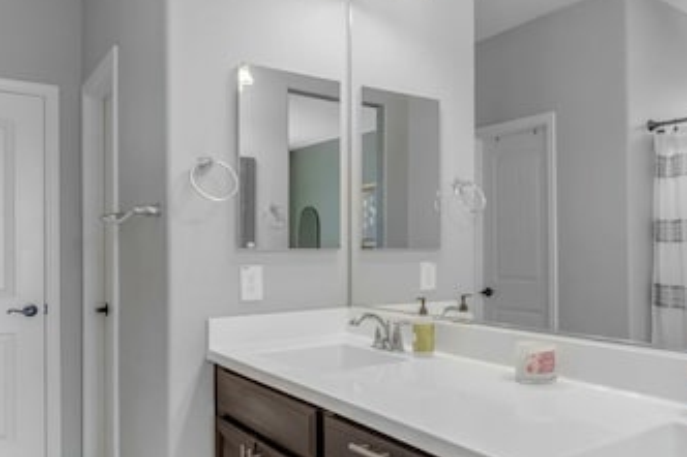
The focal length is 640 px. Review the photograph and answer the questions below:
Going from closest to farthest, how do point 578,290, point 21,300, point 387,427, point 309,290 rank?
point 387,427 < point 578,290 < point 309,290 < point 21,300

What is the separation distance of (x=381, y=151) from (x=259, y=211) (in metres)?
0.50

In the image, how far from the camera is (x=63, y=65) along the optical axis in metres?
3.62

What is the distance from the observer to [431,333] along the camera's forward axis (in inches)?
79.4

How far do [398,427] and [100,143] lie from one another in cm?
282

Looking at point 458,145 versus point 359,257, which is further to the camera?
point 359,257

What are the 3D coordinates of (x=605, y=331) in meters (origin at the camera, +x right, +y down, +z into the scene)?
(0.65, 0.26, 1.49)

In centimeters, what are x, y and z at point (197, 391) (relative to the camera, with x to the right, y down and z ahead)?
(-47, 55, 221)

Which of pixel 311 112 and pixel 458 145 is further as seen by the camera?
pixel 311 112

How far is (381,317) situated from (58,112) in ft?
7.33

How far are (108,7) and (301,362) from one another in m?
1.88

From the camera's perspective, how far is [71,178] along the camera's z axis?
3.61 m

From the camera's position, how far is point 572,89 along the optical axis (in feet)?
5.39

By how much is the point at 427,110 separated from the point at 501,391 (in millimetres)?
1073

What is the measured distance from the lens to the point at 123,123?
2.71 m

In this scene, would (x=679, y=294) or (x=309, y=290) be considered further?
(x=309, y=290)

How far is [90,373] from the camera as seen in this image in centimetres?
355

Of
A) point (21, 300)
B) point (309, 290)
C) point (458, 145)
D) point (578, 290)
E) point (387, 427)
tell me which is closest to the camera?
point (387, 427)

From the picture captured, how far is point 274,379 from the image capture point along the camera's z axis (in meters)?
1.75

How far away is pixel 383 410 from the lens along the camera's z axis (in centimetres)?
132

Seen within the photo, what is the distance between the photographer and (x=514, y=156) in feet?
5.91

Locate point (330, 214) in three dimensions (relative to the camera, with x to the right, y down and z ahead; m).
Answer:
(-0.04, -0.05, 2.46)

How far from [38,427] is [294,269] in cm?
194
